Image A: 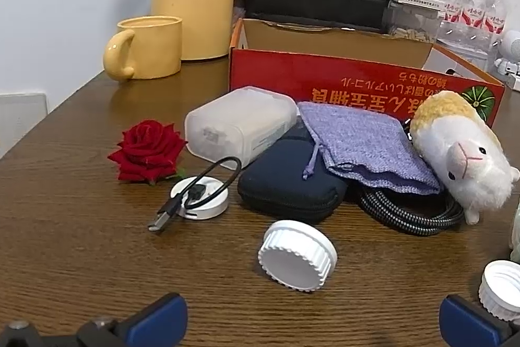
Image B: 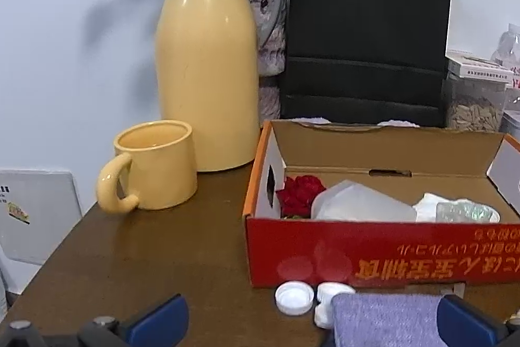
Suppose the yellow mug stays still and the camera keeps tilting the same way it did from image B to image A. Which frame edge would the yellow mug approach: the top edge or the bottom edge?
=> the top edge
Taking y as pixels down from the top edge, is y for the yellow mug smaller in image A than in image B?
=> yes
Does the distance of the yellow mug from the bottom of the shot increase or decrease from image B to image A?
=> increase
